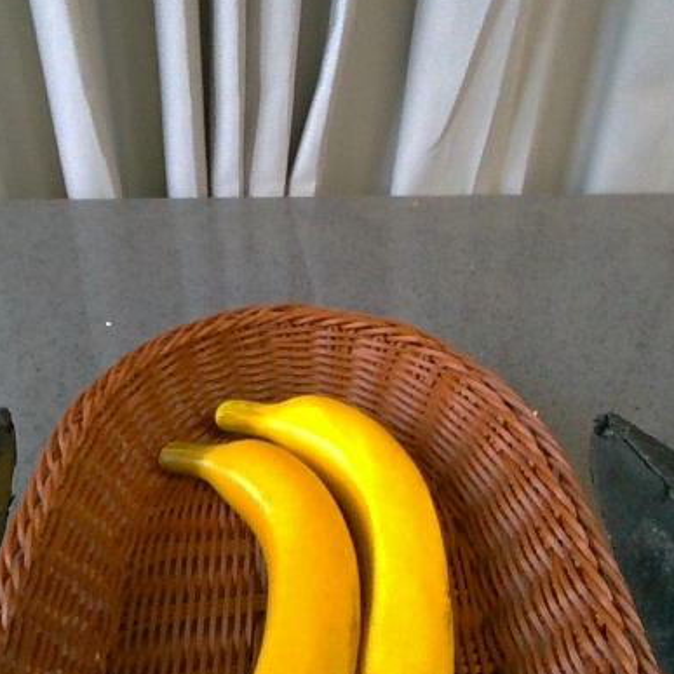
Q1. Depth to the basket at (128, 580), please.
(1) 50 inches
(2) 100 inches
(3) 25 inches
(4) 13 inches
A1. (4)

Q2. From the wrist cam's point of view, where is the basket relative to the gripper's aim, horizontally and vertically?
(1) right by 2 inches / up by 8 inches
(2) left by 2 inches / down by 8 inches
(3) right by 2 inches / down by 8 inches
(4) left by 2 inches / up by 8 inches
A2. (2)

